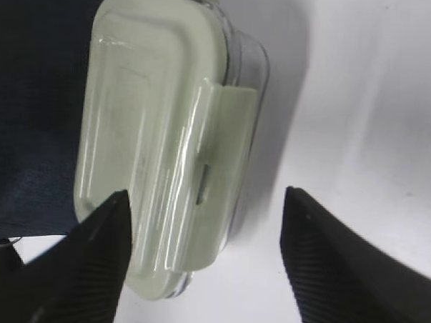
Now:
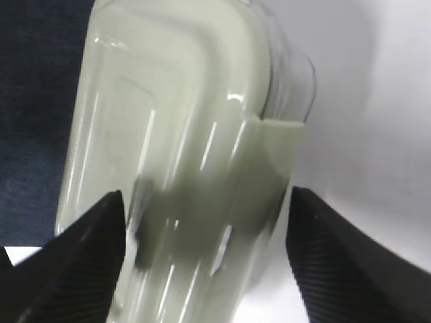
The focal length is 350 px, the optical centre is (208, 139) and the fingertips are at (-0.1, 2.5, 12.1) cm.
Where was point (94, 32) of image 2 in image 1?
[98, 35]
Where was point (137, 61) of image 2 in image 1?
[133, 54]
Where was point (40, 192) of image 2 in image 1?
[54, 180]
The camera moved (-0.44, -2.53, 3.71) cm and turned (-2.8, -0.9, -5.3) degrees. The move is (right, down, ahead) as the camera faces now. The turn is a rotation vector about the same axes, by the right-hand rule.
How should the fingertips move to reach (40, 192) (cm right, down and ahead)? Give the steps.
Match in image 1: (54, 180)
Lens distortion: small
With the camera's turn undone = (54, 180) rotated by (2.8, 0.9, 5.3) degrees = (59, 149)
Shift in y = 149 − 192 = -43 px
Pixels from centre = 149 − 139 = 10 px
Depth = (focal length × move down − pixels from centre × move ahead) / shift = (350 × (-2.53) − 10 × 3.71) / (-43) = (-885.5 − 37.1) / (-43) = -922.6 / (-43) = 21.5 cm
Right of the camera = (x − centre x) × depth / focal length = (40 − 208) × 21.5 / 350 = -10.3 cm
Down from the camera = (y − centre y) × depth / focal length = (192 − 139) × 21.5 / 350 = 3.3 cm
Offset = (right, down, depth) − fingertips = (-10.3, 3.3, 21.5) − (-0.1, 2.5, 12.1) = (-10.2, 0.8, 9.4) cm
Between the fingers? no
